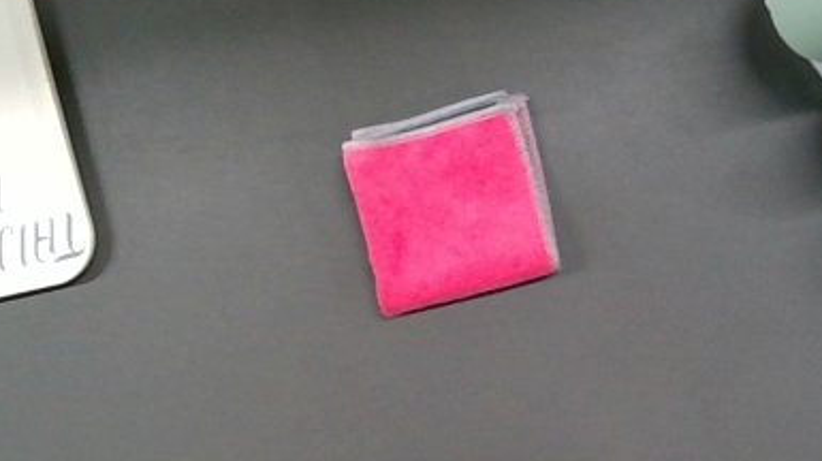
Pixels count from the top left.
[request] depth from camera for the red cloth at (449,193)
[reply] ~53.0 cm
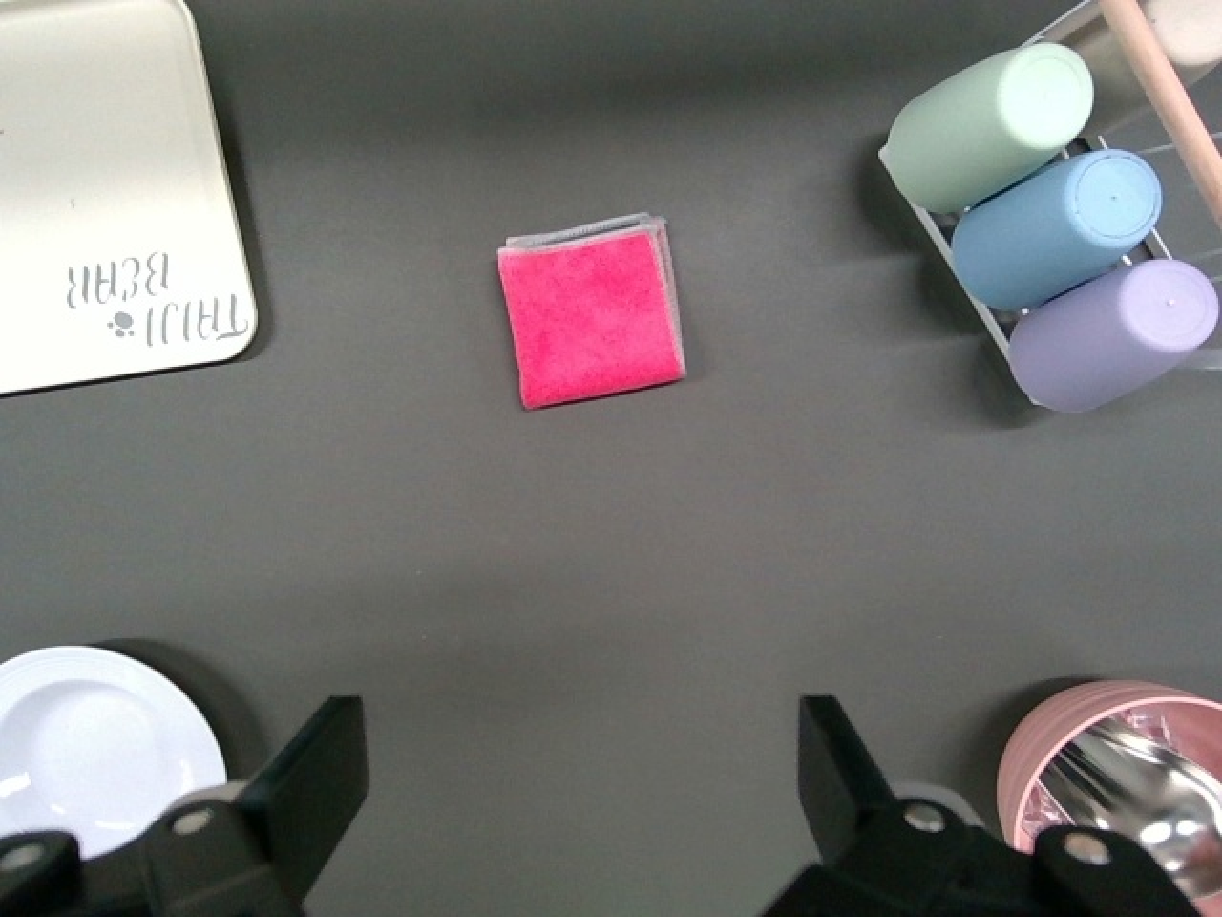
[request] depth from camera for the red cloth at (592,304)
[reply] ~52.8 cm
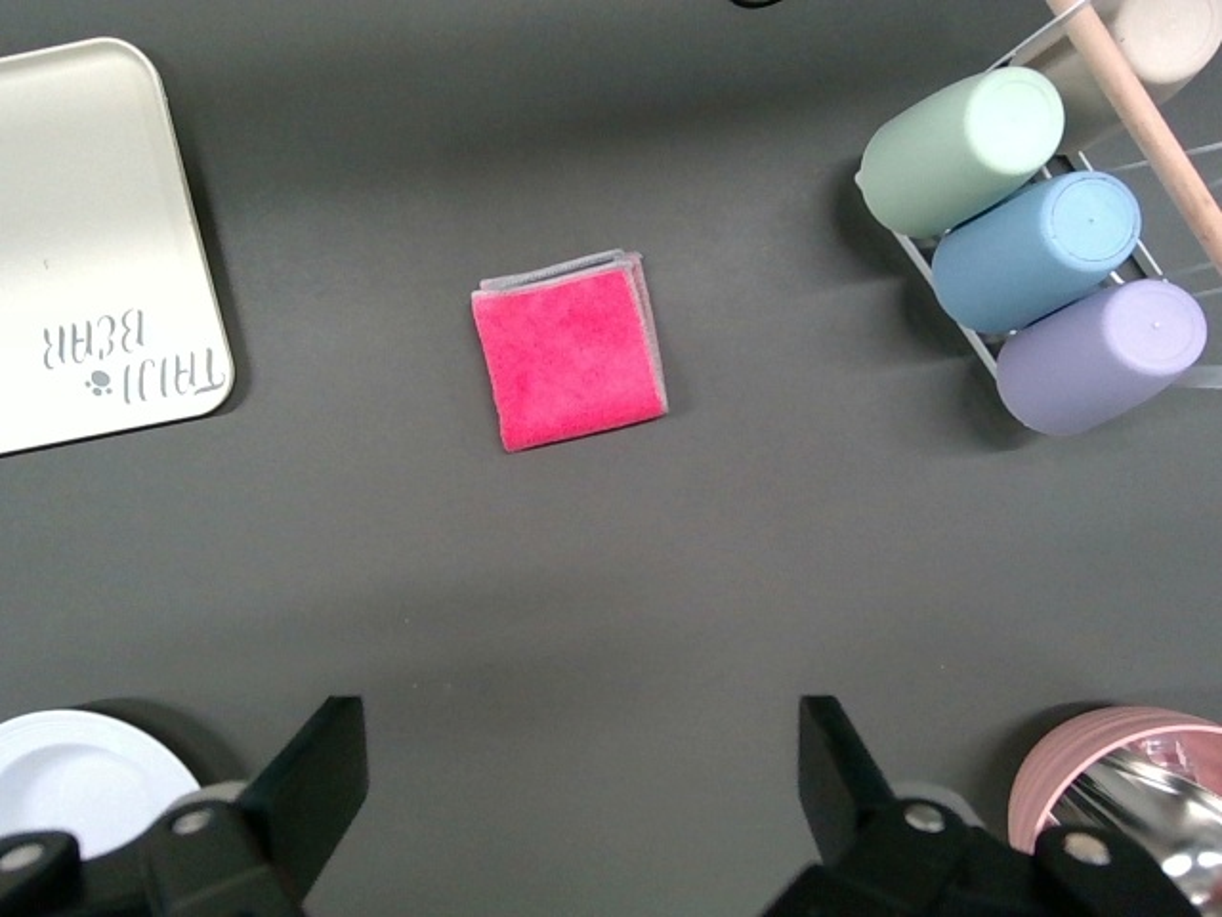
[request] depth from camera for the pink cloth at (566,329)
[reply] ~51.8 cm
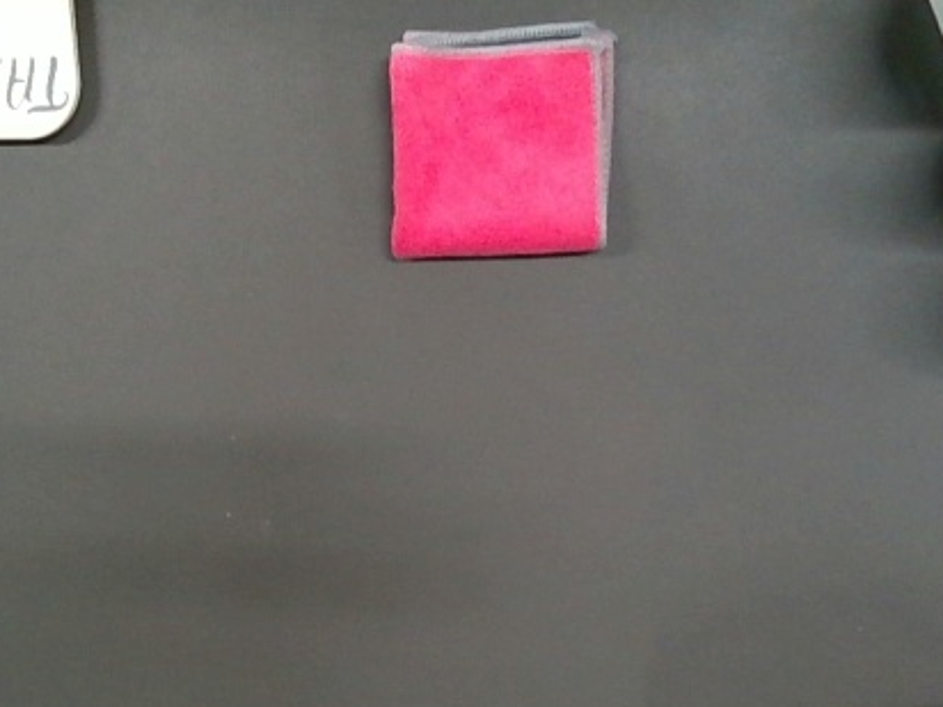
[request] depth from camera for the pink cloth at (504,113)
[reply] ~48.3 cm
